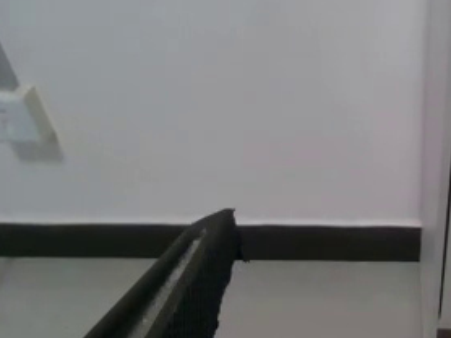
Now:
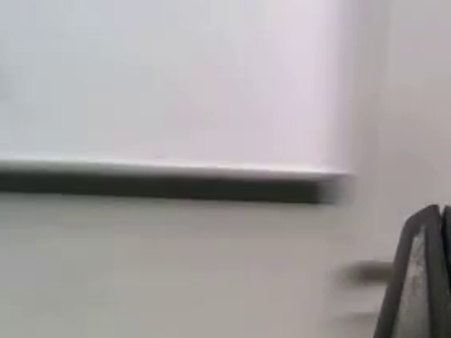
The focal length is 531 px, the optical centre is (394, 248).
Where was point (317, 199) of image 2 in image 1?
[398, 253]
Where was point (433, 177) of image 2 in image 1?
out of view
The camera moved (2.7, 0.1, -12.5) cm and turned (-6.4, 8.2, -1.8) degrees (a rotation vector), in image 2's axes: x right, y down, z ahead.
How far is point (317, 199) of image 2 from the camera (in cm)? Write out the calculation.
Same point in image 1: (398, 253)
Lens distortion: small
With the camera's turn undone = (398, 253) rotated by (6.4, -8.2, 1.8) degrees = (322, 192)
Shift in y = 192 - 199 = -7 px, too small to triangulate
Depth ~ 92.2 cm
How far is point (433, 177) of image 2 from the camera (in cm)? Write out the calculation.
Same point in image 1: out of view, so can't triangulate
Depth ~ 61.0 cm
